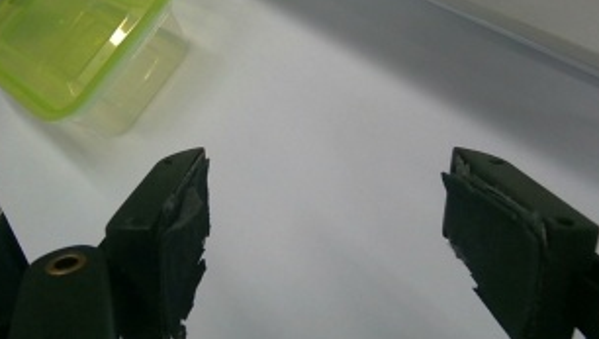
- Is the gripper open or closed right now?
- The gripper is open, with a wide gap between its two jaws.
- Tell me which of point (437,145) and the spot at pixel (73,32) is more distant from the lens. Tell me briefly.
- It's the spot at pixel (73,32).
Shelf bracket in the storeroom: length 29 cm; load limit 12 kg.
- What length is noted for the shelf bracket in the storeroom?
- The shelf bracket's length is noted as 29 cm.
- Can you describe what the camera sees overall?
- Two black gripper jaws reach in from the lower left and lower right over a plain white surface. A clear container with a green top is partly in view at the upper left. The edge of a pale object shows at the upper right, with a soft shadow beside it.
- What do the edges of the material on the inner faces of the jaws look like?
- They look ragged and torn, with small jagged bits sticking out.
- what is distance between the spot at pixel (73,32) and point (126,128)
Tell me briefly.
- Around 6.7 cm.
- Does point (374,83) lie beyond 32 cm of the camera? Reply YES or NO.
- NO.
